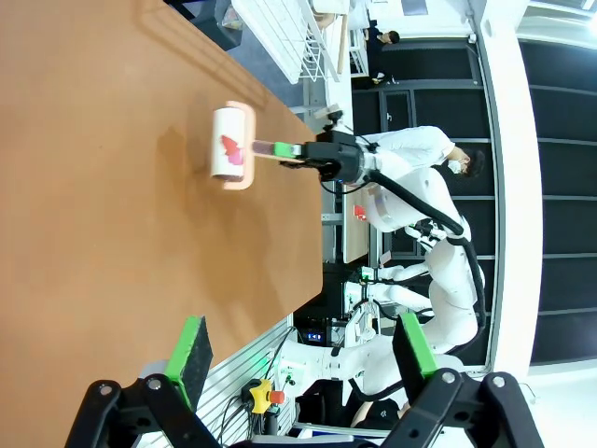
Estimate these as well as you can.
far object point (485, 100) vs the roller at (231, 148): Point (485, 100)
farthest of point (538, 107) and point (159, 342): Point (538, 107)
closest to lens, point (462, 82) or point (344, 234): Point (344, 234)
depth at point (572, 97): 320 cm
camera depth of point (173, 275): 47 cm
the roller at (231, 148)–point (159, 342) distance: 29 cm
